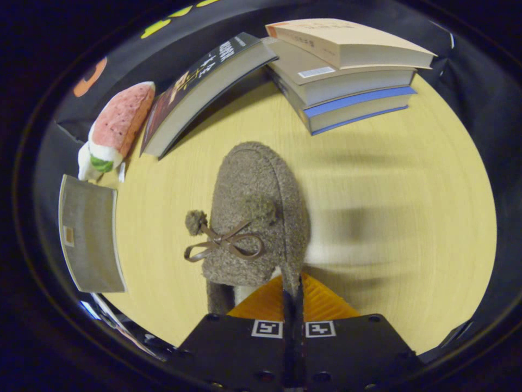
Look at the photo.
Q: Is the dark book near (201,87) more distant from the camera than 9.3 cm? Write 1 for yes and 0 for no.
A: 1
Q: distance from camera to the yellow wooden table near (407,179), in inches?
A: 5.9 in.
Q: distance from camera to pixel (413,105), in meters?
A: 0.165 m.
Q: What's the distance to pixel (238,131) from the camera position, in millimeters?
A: 241 mm.
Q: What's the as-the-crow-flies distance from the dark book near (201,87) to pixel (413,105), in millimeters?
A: 326 mm.
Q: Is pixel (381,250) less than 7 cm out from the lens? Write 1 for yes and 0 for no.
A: 0
